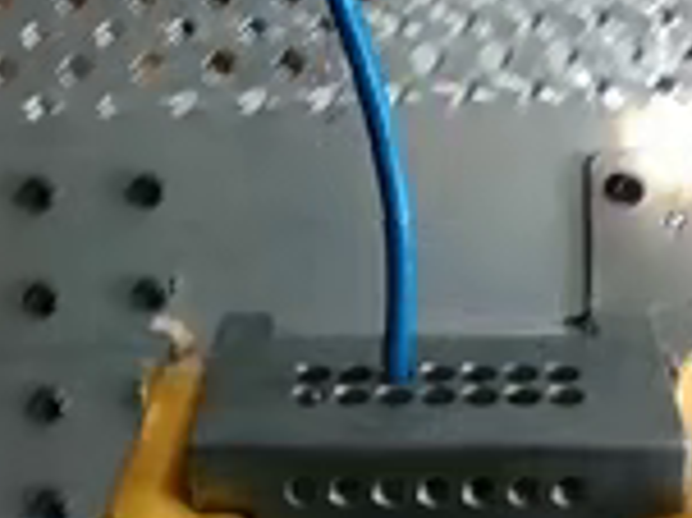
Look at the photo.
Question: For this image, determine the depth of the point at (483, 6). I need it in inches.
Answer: 15.6 inches

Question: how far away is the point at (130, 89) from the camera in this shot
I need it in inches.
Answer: 15.4 inches

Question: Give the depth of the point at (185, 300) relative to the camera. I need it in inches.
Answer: 15.8 inches

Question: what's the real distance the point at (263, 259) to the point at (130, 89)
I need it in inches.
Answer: 2.4 inches

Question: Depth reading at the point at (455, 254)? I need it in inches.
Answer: 16.0 inches

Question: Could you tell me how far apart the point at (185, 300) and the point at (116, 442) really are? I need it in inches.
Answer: 1.8 inches

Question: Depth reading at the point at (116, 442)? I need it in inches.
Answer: 16.0 inches

